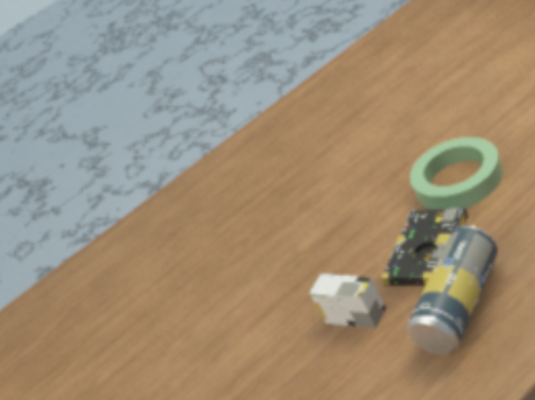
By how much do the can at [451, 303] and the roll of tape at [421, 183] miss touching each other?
~8.5 cm

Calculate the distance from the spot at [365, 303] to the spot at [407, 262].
~8.5 cm

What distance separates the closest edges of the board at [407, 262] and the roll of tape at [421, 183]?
~0.9 cm

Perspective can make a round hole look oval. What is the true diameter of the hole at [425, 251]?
~3.0 cm

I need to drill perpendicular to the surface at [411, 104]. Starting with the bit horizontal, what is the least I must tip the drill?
~90°

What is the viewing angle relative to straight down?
~58°

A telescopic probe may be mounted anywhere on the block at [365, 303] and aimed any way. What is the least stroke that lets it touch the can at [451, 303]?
~5.8 cm

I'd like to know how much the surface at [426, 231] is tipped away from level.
~0°

